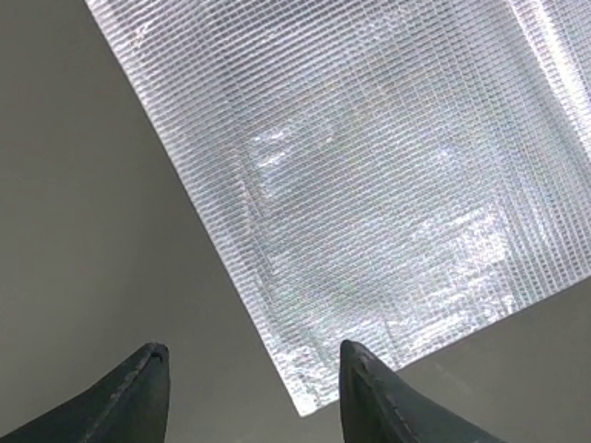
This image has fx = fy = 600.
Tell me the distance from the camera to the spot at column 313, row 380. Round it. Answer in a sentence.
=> Relative to the camera, the spot at column 313, row 380 sits at a depth of 29 cm.
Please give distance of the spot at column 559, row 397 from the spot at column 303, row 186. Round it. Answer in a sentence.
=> The distance of the spot at column 559, row 397 from the spot at column 303, row 186 is about 17 cm.
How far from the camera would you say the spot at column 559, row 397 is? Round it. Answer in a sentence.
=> The spot at column 559, row 397 appears at a camera distance of 30 cm.
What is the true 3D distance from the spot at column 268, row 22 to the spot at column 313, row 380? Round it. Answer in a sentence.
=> The real-world distance between the spot at column 268, row 22 and the spot at column 313, row 380 is approximately 17 cm.
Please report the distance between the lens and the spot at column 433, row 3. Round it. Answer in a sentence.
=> Looking through the camera, the spot at column 433, row 3 is about 28 cm away.
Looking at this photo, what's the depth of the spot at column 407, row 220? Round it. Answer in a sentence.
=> The spot at column 407, row 220 is at a depth of 29 cm.
